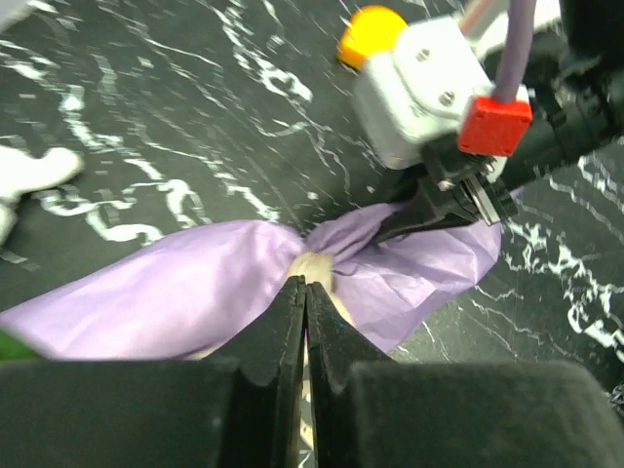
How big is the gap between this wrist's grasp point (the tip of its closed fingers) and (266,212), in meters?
0.18

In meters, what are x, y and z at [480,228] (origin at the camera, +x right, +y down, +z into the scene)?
(0.132, -0.004, 0.331)

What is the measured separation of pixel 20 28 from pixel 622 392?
55.8 centimetres

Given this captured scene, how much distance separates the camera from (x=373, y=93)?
0.16 metres

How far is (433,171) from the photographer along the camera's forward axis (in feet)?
0.52

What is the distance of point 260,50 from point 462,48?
0.23 m

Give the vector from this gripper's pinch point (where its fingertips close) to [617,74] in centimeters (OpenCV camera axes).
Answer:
(14.1, -9.1, 4.0)

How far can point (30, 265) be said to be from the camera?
0.900ft

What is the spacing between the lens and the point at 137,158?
30.7cm

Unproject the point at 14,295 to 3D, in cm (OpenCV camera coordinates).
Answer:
(-19.2, 4.0, 26.8)

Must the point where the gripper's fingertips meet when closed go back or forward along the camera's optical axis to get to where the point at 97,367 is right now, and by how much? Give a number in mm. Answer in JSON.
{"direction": "back", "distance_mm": 116}

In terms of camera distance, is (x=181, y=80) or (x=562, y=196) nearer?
(x=181, y=80)

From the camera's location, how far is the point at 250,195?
12.56 inches

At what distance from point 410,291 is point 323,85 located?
18.7 cm

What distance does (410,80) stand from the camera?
15.5 centimetres

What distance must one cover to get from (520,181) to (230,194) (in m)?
0.20

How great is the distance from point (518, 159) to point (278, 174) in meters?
0.17

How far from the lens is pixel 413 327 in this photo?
0.30 m

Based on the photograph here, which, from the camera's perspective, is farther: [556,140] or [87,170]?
[87,170]

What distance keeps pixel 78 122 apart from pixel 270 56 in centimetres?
15.9

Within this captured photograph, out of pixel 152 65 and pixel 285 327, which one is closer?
pixel 285 327

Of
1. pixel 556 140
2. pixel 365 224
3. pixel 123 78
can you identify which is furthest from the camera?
pixel 123 78

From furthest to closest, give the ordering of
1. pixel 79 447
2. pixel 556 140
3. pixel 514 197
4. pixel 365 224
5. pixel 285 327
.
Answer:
pixel 514 197 → pixel 365 224 → pixel 556 140 → pixel 285 327 → pixel 79 447

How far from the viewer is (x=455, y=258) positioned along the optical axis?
31.5 cm

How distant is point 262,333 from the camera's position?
0.09 meters

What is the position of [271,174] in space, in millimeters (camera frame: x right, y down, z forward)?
(-31, -46, 327)

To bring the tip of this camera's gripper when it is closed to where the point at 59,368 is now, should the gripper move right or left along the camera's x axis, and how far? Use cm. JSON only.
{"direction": "left", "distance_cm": 1.8}
